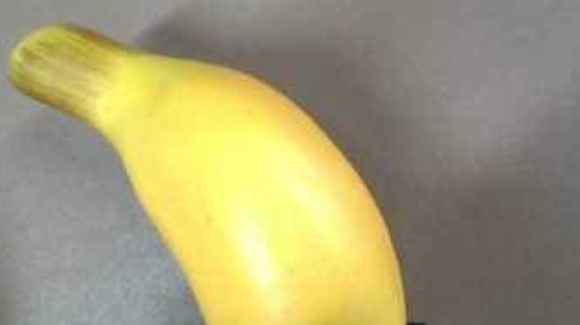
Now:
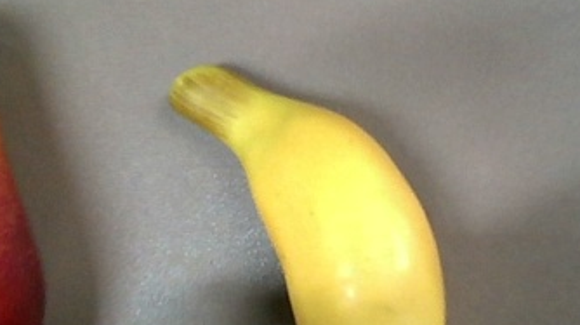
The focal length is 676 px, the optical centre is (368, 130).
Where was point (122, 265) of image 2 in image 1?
[2, 288]
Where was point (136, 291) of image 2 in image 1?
[22, 313]
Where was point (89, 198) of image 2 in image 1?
out of view
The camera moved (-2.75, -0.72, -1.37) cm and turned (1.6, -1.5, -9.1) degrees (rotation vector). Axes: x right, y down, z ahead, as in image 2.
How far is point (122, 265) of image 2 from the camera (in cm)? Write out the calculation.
In image 1: (2, 288)
Lens distortion: small
Corrected for the turn = (2, 288) rotated by (-1.6, 1.5, 9.1) degrees = (1, 247)
Disparity in x = 1 - 122 = -121 px
Pixels from centre = 1 - 368 = -367 px
Depth = (focal length × move right - pixels from centre × move ahead) / disparity = (676 × (-2.75) - (-367) × (-1.37)) / (-121) = (-1859 - 502.79) / (-121) = -2361.79 / (-121) = 19.5 cm
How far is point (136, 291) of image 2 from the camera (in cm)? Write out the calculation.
In image 1: (22, 313)
Lens distortion: small
Corrected for the turn = (22, 313) rotated by (-1.6, 1.5, 9.1) degrees = (16, 275)
Disparity in x = 16 - 136 = -120 px
Pixels from centre = 16 - 368 = -352 px
Depth = (focal length × move right - pixels from centre × move ahead) / disparity = (676 × (-2.75) - (-352) × (-1.37)) / (-120) = (-1859 - 482.24) / (-120) = -2341.24 / (-120) = 19.5 cm
